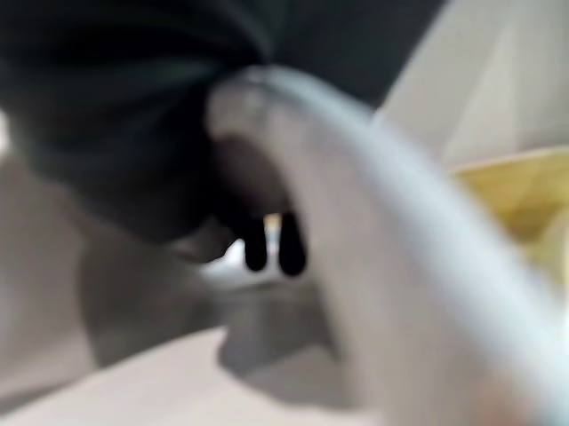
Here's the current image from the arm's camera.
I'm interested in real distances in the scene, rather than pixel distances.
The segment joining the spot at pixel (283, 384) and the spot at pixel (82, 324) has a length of 0.073 m.
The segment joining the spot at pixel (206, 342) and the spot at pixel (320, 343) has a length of 0.039 m.
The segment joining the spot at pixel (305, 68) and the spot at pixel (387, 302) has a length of 0.053 m.
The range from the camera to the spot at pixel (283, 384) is 0.080 m.
